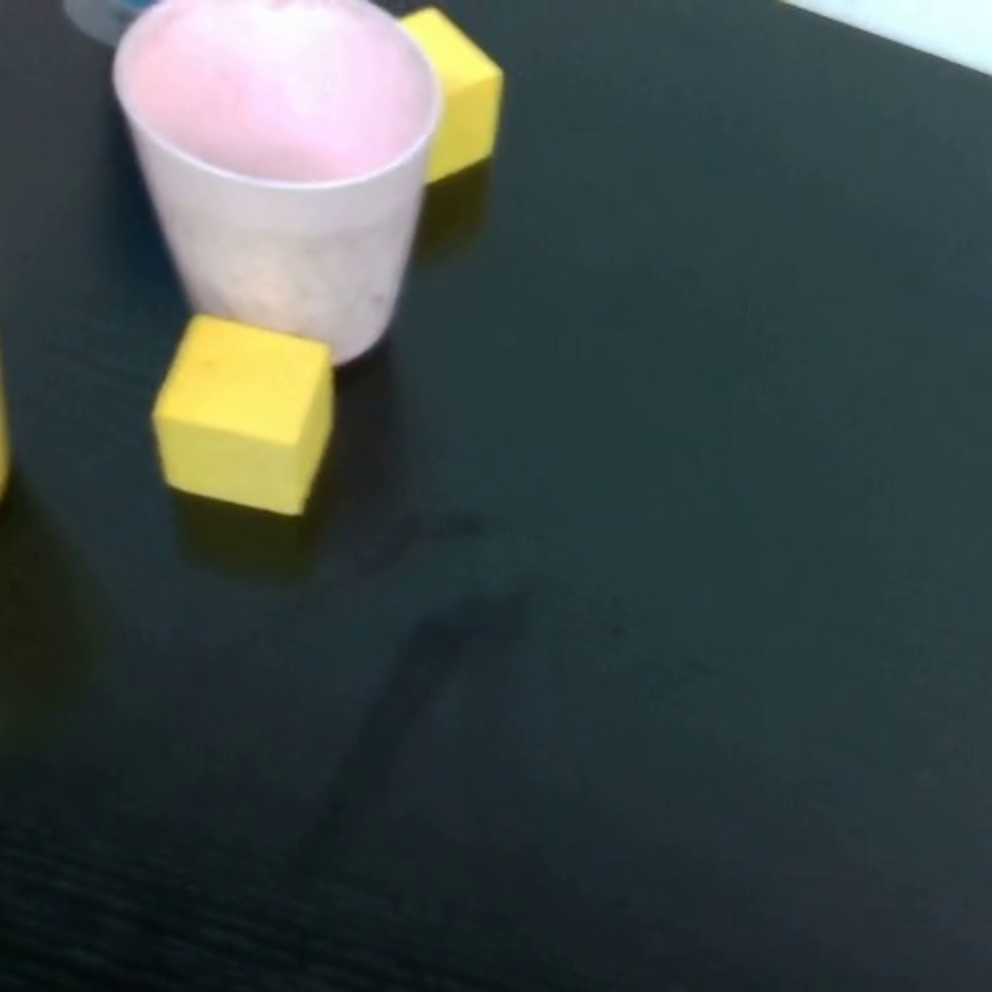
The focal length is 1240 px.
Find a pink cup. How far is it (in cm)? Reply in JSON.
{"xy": [304, 259], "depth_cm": 35.3}
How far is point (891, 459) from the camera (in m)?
0.441
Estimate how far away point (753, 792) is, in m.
0.355
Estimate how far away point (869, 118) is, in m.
0.546
